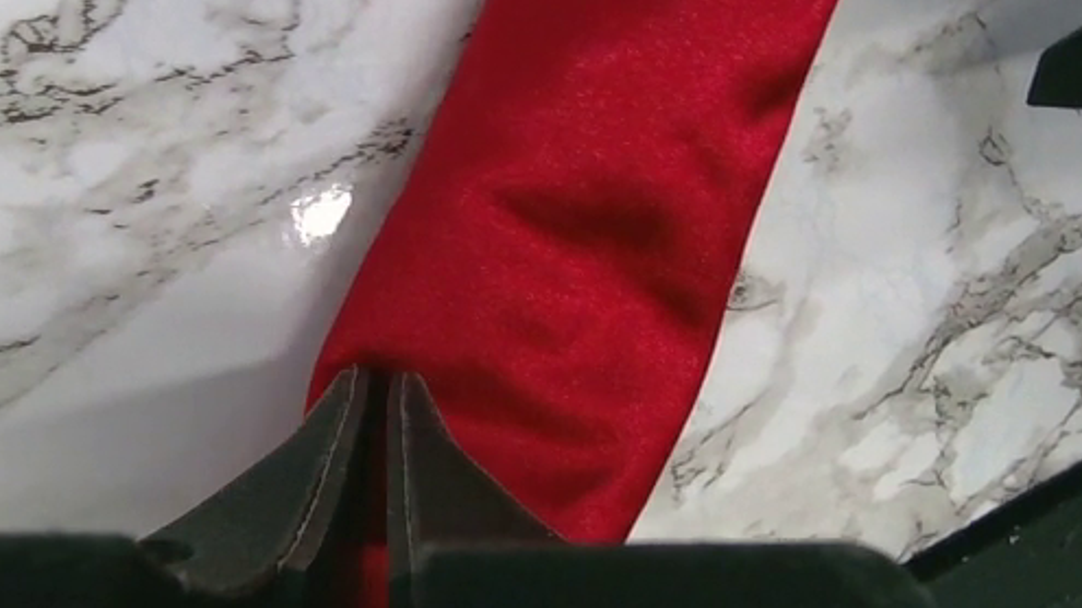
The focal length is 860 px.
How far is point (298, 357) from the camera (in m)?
0.164
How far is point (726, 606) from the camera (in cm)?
3.2
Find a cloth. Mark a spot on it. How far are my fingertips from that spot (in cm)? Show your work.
Where the fingertips would meet: pixel (379, 394), depth ~ 14.9 cm
Cloth: pixel (549, 270), depth ~ 15.5 cm
Forward = object depth - fingertip depth = 15.5 - 14.9 = 0.6 cm
Right of the fingertips ~ 3.0 cm
Down from the fingertips ~ -2.2 cm
Distance = sqrt(forward**2 + right**2 + down**2) = sqrt(0.6**2 + 3.0**2 + (-2.2)**2) = 3.8 cm
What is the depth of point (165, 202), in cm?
14.7
